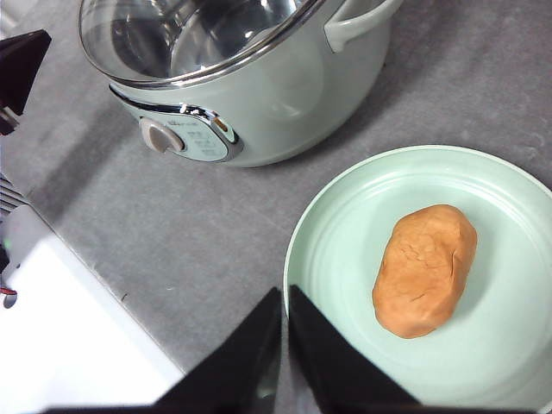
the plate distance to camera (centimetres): 25
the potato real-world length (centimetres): 9
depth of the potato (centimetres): 24
